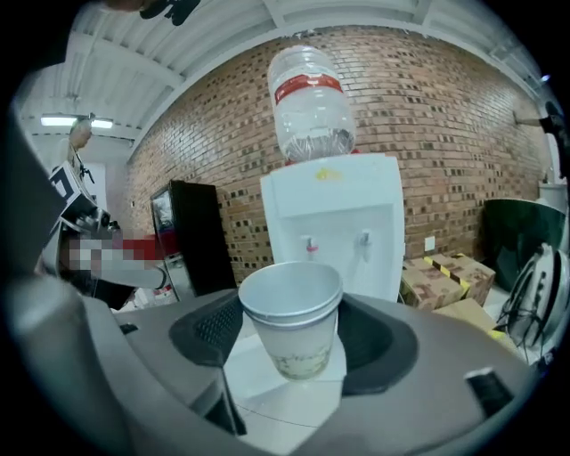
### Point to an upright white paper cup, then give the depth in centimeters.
(x=291, y=325), 6.6 cm

